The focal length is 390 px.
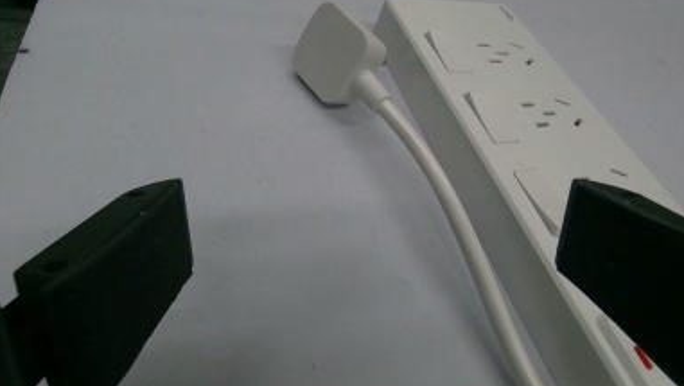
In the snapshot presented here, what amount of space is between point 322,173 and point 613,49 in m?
0.27

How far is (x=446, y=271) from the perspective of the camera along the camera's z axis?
0.489 ft

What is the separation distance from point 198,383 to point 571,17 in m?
0.35

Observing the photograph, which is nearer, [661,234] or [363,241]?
[661,234]

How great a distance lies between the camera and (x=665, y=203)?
16.4 centimetres

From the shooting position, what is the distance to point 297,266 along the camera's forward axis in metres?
0.14

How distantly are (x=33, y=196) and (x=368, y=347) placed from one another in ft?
0.40

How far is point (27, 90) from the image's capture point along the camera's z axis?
151 millimetres

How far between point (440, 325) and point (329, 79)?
11.2 cm

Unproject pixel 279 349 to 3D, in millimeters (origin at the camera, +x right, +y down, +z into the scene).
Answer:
(-19, 48, 120)

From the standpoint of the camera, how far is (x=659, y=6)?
367 mm

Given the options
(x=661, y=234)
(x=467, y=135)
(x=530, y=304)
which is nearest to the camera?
(x=661, y=234)

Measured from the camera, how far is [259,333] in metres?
0.12

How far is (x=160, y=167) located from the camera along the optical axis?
14.6 centimetres

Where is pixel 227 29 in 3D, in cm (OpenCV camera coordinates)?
(-5.9, -8.4, 20.0)

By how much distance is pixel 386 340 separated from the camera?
12.9 cm

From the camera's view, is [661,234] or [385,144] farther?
[385,144]

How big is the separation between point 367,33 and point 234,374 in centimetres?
13.5

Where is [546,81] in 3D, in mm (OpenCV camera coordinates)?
(106, -58, 198)

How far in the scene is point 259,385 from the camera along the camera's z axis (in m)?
0.11

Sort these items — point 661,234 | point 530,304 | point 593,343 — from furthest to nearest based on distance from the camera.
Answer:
1. point 530,304
2. point 593,343
3. point 661,234

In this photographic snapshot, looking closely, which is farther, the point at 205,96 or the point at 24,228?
the point at 205,96

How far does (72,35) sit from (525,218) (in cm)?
20.5
